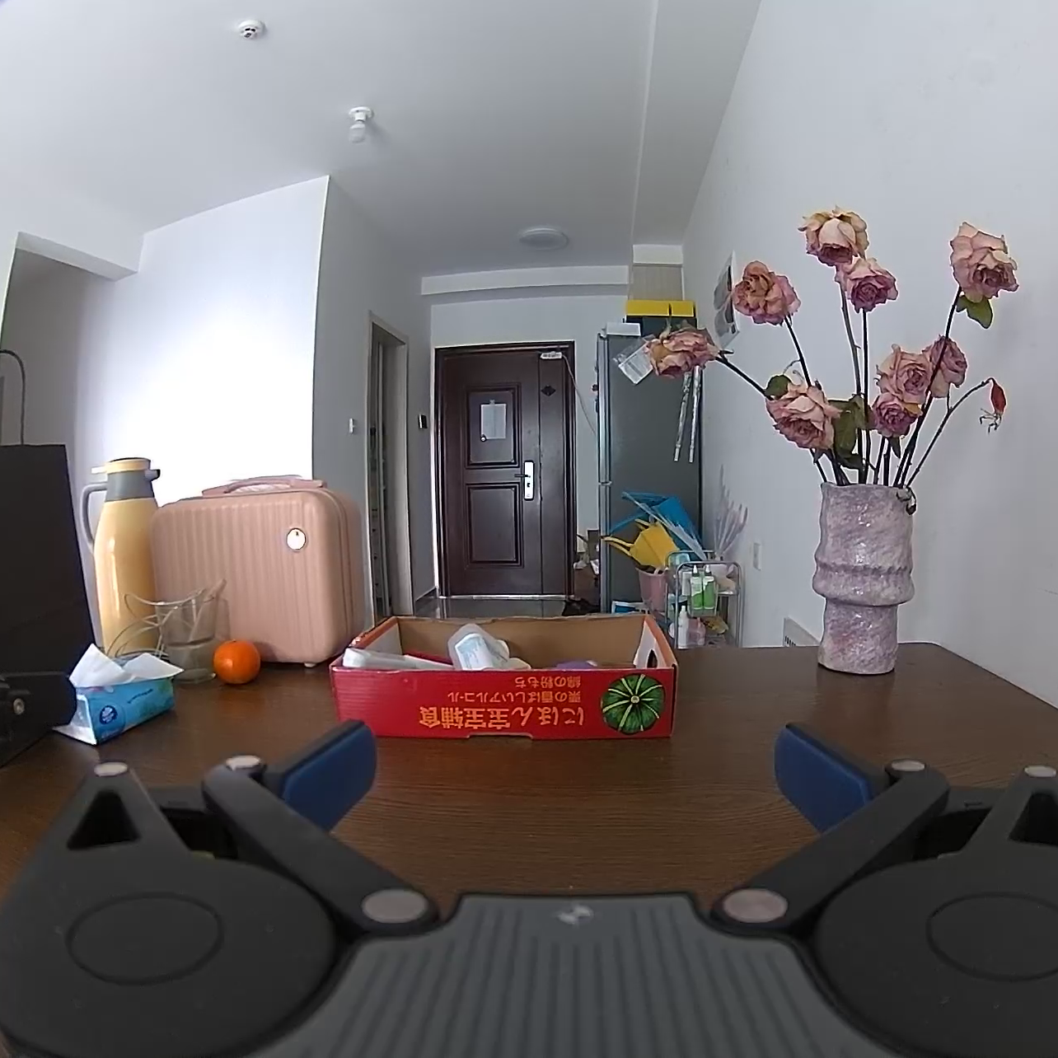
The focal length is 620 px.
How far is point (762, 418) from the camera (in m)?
2.001
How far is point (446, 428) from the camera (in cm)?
498.4
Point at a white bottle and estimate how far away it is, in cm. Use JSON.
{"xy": [477, 647], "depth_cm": 61.4}
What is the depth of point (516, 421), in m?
4.962
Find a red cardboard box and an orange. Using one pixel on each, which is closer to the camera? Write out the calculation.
Red cardboard box: pixel (506, 704), depth: about 55.8 cm
Orange: pixel (236, 662), depth: about 68.7 cm
Comparison: 55.8 < 68.7
Closer to the camera: red cardboard box
